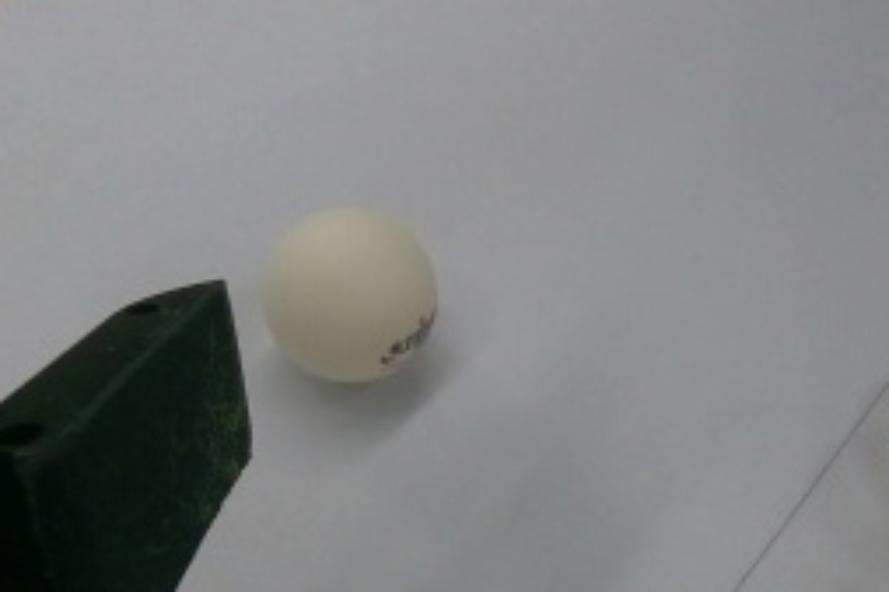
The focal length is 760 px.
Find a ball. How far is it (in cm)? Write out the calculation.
Pixel: (351, 285)
Endpoints: (264, 296), (435, 296)
Size in pixels = 435 - 264 = 171 px
Actual size: about 3.8 cm
Depth = focal length * actual size / size in pixels = 760 * 3.8 / 171 = 16.9 cm
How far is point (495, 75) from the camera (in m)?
0.25
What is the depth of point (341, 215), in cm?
16.8
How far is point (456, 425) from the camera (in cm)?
18.3
